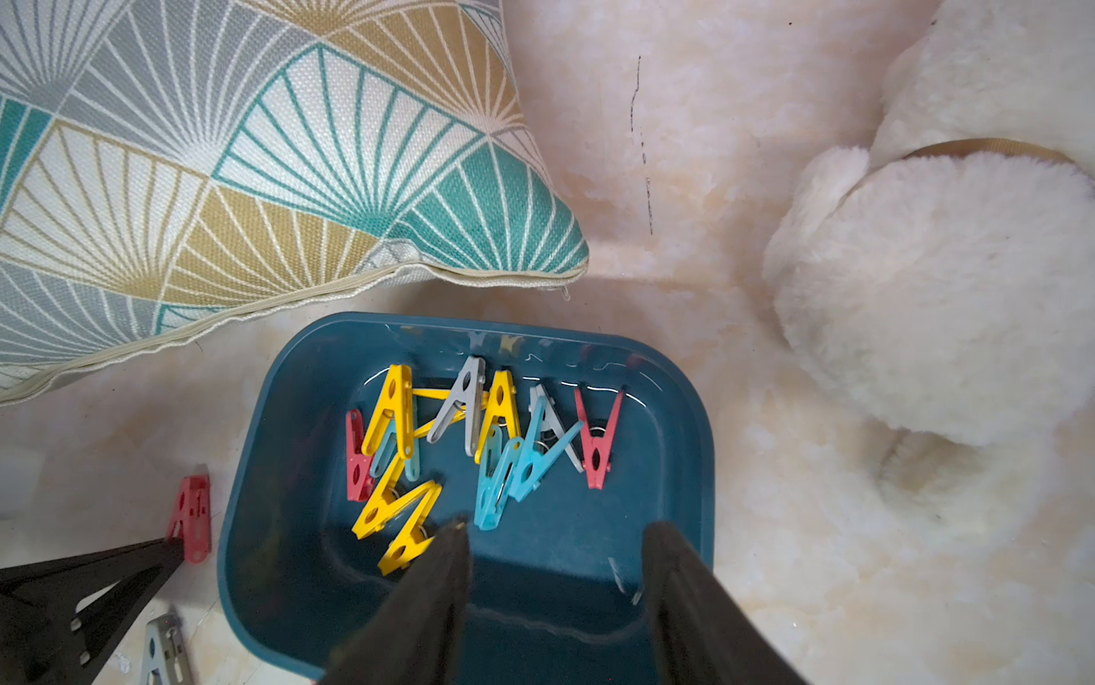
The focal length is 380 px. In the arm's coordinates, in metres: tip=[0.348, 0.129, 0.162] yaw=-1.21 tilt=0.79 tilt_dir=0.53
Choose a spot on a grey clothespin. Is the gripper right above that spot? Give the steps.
Grey clothespin: pixel (553, 426)
Going straight down, the gripper lands at: (595, 506)
Gap right in the image ≈ -0.024 m
Gap up in the image ≈ 0.044 m
Image right, in the arm's axes = (cos(yaw), sin(yaw)) = (cos(-1.21), sin(-1.21)) = (0.353, -0.936)
Image up, in the arm's axes = (-sin(yaw), cos(yaw)) = (0.936, 0.353)
Move = gap right × image right + gap up × image up = -0.024 × (0.353, -0.936) + 0.044 × (0.936, 0.353) = (0.033, 0.038) m
Goal = tip + move = (0.348, 0.129) + (0.033, 0.038) = (0.381, 0.167) m
Distance to move = √(0.033² + 0.038²) = 0.050 m
Lined up (within 0.02 m)? 0.050 ≥ 0.02, so no
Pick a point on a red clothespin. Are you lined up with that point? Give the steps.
Red clothespin: pixel (188, 526)
Going straight down, the gripper lands at: (595, 506)
Gap right in the image ≈ -0.293 m
Gap up in the image ≈ -0.018 m
Image right, in the arm's axes = (cos(yaw), sin(yaw)) = (cos(-1.21), sin(-1.21)) = (0.353, -0.936)
Image up, in the arm's axes = (-sin(yaw), cos(yaw)) = (0.936, 0.353)
Move = gap right × image right + gap up × image up = -0.293 × (0.353, -0.936) + (-0.018) × (0.936, 0.353) = (-0.120, 0.268) m
Goal = tip + move = (0.348, 0.129) + (-0.120, 0.268) = (0.228, 0.397) m
Distance to move = √((-0.120)² + 0.268²) = 0.294 m
Lined up (within 0.02 m)? 0.294 ≥ 0.02, so no
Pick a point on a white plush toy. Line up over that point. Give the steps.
White plush toy: pixel (929, 255)
Going straight down, the gripper lands at: (595, 506)
Gap right in the image ≈ 0.135 m
Gap up in the image ≈ 0.091 m
Image right, in the arm's axes = (cos(yaw), sin(yaw)) = (cos(-1.21), sin(-1.21)) = (0.353, -0.936)
Image up, in the arm's axes = (-sin(yaw), cos(yaw)) = (0.936, 0.353)
Move = gap right × image right + gap up × image up = 0.135 × (0.353, -0.936) + 0.091 × (0.936, 0.353) = (0.133, -0.094) m
Goal = tip + move = (0.348, 0.129) + (0.133, -0.094) = (0.481, 0.035) m
Distance to move = √(0.133² + (-0.094)²) = 0.163 m
Lined up before moving (within 0.02 m)? 0.163 ≥ 0.02, so no
